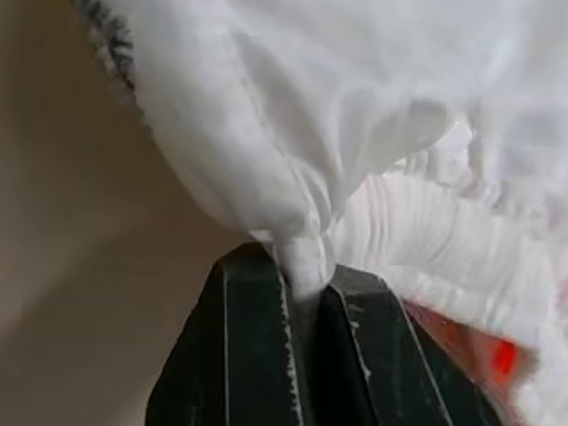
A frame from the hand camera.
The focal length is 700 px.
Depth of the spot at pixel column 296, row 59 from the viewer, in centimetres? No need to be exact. 8
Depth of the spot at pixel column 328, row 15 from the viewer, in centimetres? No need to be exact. 9
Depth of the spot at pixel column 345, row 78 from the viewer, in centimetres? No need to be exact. 9
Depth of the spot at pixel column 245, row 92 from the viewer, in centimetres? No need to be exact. 8
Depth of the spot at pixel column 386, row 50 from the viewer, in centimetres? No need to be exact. 10
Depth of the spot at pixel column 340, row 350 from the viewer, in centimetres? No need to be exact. 7
